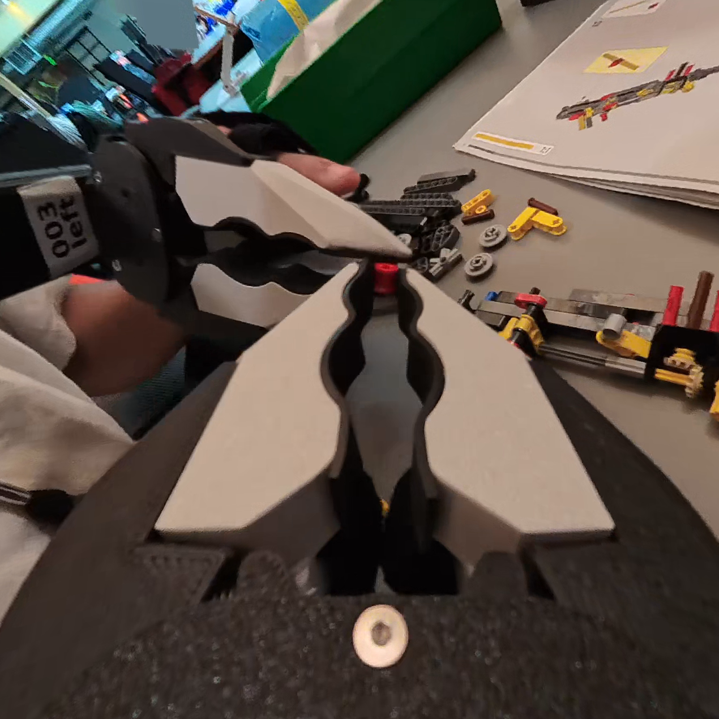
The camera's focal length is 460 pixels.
the open booklet @ column 699, row 107 camera depth: 0.229 m
range the spot at column 135, row 127 to the open booklet @ column 699, row 107: 0.286 m
the spot at column 21, row 138 ↔ the spot at column 313, row 201 distance: 1.560 m
the spot at column 135, row 127 camera depth: 0.182 m
depth order the spot at column 555, row 184 vs the spot at column 274, row 1 - farther: the spot at column 274, row 1
range to the spot at column 693, row 555: 0.060 m
the spot at column 21, row 138 depth estimate: 1.282 m
range to the spot at column 168, row 394: 0.458 m
